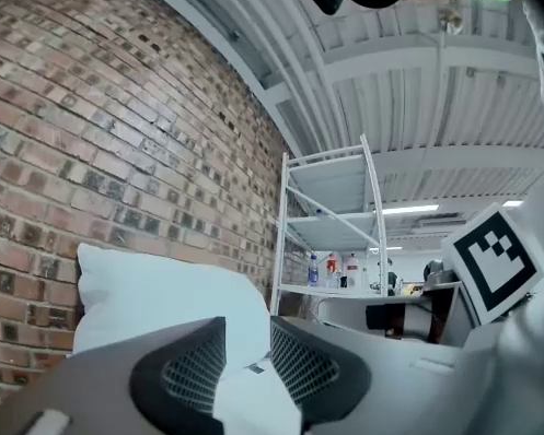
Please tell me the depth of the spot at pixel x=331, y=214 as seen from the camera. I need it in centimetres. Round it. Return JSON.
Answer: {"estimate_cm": 94}
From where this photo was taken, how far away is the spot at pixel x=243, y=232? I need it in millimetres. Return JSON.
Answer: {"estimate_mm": 829}
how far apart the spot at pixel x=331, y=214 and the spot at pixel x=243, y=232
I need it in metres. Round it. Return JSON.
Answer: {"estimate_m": 0.50}
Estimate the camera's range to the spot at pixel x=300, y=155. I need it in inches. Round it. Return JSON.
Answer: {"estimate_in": 79}
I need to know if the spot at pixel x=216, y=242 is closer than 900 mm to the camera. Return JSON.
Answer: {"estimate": true}
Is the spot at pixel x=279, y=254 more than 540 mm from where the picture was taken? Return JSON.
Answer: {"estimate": true}
